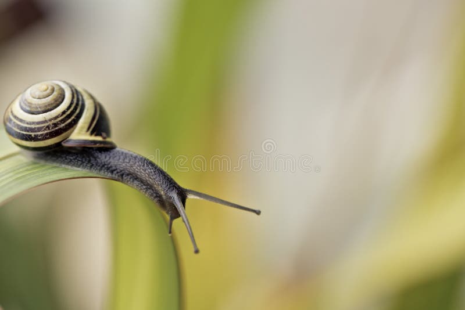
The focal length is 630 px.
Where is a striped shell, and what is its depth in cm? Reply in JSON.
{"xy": [57, 118], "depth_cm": 12.0}
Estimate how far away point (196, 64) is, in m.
0.14
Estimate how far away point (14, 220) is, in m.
0.13
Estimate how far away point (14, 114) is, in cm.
11.8
